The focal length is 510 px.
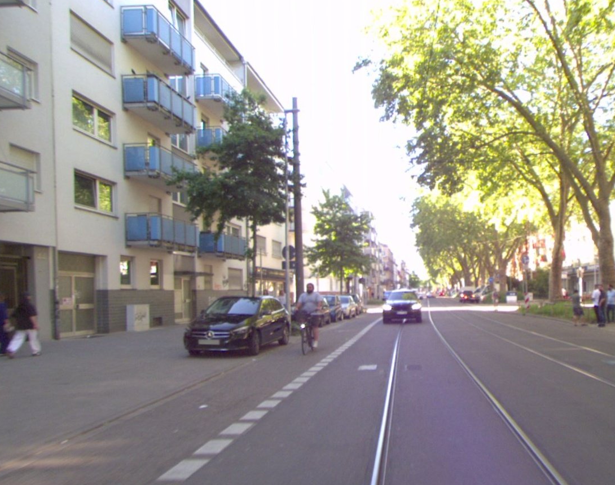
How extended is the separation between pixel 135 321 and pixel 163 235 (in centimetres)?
363

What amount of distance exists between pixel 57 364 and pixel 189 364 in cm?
318

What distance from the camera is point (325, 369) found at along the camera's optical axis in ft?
37.5

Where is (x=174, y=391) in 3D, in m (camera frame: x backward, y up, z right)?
(-9.53, -2.70, -2.26)

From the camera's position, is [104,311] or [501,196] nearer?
[104,311]

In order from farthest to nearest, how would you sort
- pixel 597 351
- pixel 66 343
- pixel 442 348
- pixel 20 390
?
pixel 66 343
pixel 442 348
pixel 597 351
pixel 20 390

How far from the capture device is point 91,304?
20.6m

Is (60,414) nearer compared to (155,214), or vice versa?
(60,414)

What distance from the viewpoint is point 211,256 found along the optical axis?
28647mm

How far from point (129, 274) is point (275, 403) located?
53.0 feet

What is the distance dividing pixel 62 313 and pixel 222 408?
13.3 metres

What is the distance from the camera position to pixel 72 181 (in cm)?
1957

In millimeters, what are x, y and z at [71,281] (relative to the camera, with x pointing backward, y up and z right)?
(-19741, -1529, -7884)

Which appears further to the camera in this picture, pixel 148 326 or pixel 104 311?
pixel 148 326

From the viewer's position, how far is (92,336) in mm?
20543

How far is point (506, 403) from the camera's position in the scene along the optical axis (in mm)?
7145

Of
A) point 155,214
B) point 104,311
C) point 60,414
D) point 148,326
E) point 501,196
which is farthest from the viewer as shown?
point 501,196

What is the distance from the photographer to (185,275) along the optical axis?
25.9 m

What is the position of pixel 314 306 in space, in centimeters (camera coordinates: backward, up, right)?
(-1433, -181, 33)

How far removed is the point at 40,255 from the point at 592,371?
1633cm

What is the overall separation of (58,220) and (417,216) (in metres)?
46.3

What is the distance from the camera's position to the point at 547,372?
31.7 ft

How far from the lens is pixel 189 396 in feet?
30.1
